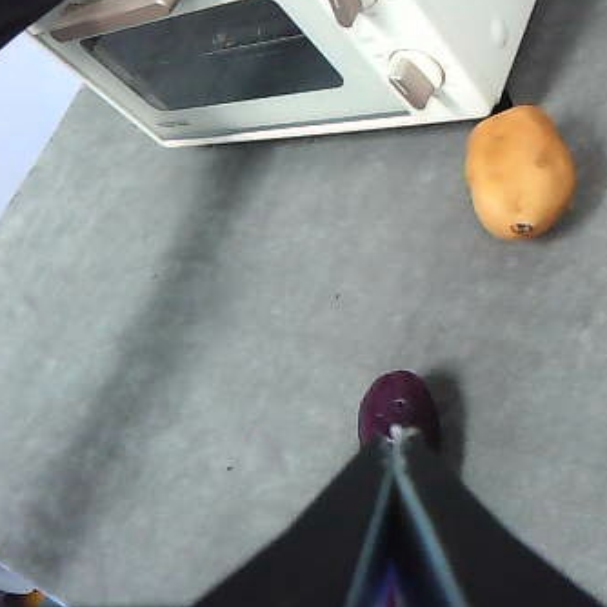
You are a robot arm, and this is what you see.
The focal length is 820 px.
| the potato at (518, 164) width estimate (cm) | 6.3 |
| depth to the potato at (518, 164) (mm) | 465 |
